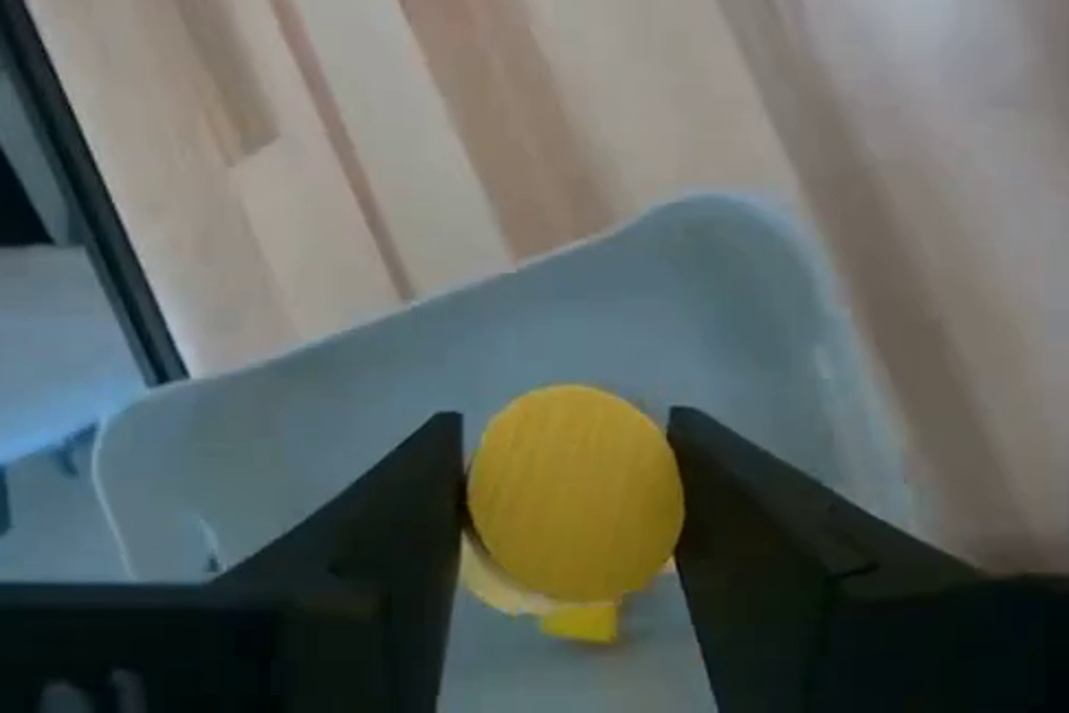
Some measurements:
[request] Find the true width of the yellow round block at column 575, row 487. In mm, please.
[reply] 27 millimetres.
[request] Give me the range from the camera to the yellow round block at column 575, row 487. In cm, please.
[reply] 9.0 centimetres.
